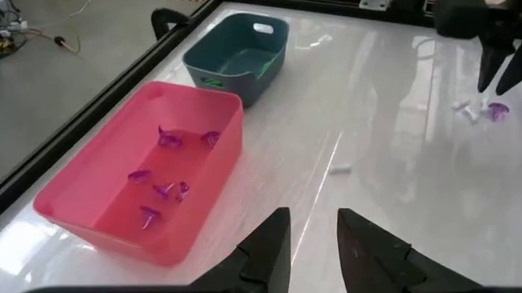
In the unaltered camera image, is the tiny purple trinket at [152, 214] to the left or right of the gripper?

left

If the image were cropped to keep only x >= width / 2, would the part of the pink bin at [90, 201] be cut out?

yes

